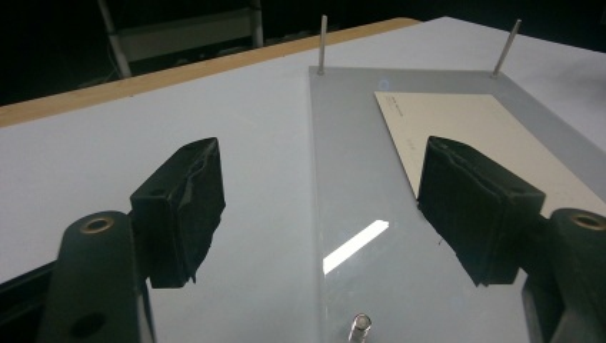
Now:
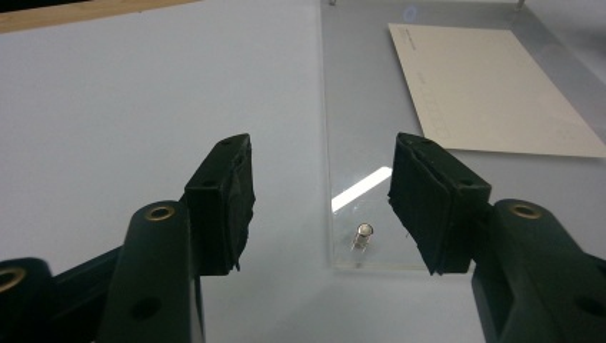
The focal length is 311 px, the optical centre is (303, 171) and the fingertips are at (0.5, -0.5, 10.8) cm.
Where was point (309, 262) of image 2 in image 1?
out of view
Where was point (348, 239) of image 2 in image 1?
[344, 332]
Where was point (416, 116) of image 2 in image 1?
[408, 181]
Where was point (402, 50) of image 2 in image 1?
[390, 117]
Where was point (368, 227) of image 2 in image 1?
[364, 319]
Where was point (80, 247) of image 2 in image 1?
out of view
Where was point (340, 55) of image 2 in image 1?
[330, 125]
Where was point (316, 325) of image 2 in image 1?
out of view
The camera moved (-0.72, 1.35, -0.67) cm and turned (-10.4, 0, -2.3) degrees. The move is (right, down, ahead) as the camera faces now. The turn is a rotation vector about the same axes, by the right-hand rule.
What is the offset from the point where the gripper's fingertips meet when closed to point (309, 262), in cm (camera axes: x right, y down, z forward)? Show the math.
Match in image 1: out of view, so can't triangulate
Depth ≈ 15.3 cm
Right of the camera = (x - centre x) * depth / focal length = (309 - 303) * 15.3 / 311 = 0.3 cm
Down from the camera = (y - centre y) * depth / focal length = (262 - 171) * 15.3 / 311 = 4.5 cm
Offset = (right, down, depth) - fingertips = (0.3, 4.5, 15.3) - (0.5, -0.5, 10.8) = (-0.2, 5.0, 4.5) cm
Would closing now pinch that exact spot? no
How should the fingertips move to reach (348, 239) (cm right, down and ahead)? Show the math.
Match in image 1: (344, 332)
Lens distortion: small
Without the rotation = (344, 332) rotated by (10.4, 0, 2.3) degrees = (336, 267)
Disparity in y = 267 - 239 = 28 px
Pixels from centre = 267 - 171 = 96 px
Depth = (focal length * move down - pixels from centre * move ahead) / disparity = (311 * 1.35 - 96 * (-0.67)) / 28 = (419.85 - (-64.32)) / 28 = 484.17 / 28 = 17.3 cm
Right of the camera = (x - centre x) * depth / focal length = (348 - 303) * 17.3 / 311 = 2.5 cm
Down from the camera = (y - centre y) * depth / focal length = (239 - 171) * 17.3 / 311 = 3.8 cm
Offset = (right, down, depth) - fingertips = (2.5, 3.8, 17.3) - (0.5, -0.5, 10.8) = (2.0, 4.3, 6.5) cm
Would closing now pinch that exact spot? no
